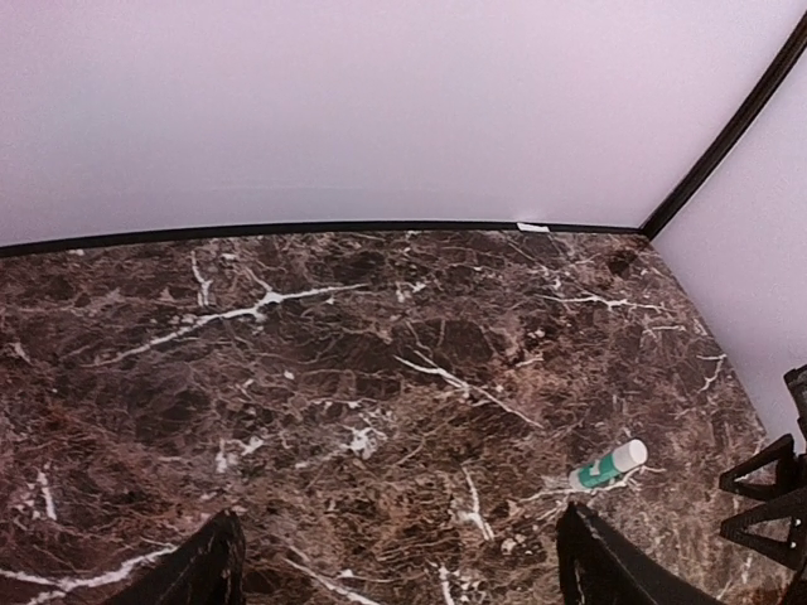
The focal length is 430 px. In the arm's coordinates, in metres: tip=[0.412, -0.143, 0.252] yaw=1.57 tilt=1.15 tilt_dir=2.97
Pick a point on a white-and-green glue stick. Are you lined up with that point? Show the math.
White-and-green glue stick: at (628, 456)
Going straight down, the gripper lands at: (291, 579)
Offset right in the image ~ 0.264 m
Offset up in the image ~ 0.086 m
Image right, in the arm's axes = (cos(yaw), sin(yaw)) = (cos(1.57), sin(1.57)) = (0.001, 1.000)
Image up, in the arm's axes = (-sin(yaw), cos(yaw)) = (-1.000, 0.001)
Move = offset right * image right + offset up * image up = 0.264 * (0.001, 1.000) + 0.086 * (-1.000, 0.001) = (-0.086, 0.264) m
New position = tip + move = (0.412, -0.143) + (-0.086, 0.264) = (0.326, 0.121) m
Length of the move = sqrt((-0.086)**2 + 0.264**2) = 0.278 m
Lined up (within 0.02 m)? 0.278 >= 0.02, so no
